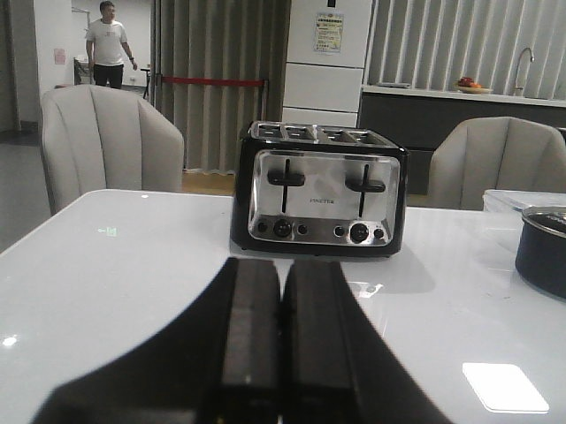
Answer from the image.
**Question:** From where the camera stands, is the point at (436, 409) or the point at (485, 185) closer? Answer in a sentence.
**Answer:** I'd say the point at (436, 409).

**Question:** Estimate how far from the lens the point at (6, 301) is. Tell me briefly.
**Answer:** 48.4 cm.

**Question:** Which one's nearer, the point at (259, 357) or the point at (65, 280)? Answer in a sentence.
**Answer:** The point at (259, 357) is closer to the camera.

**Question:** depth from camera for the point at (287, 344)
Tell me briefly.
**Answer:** Approximately 8.2 cm.

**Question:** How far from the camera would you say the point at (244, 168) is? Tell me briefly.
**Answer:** 63.9 cm from the camera.

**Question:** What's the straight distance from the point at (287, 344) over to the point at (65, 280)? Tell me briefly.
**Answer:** Close to 53.8 cm.

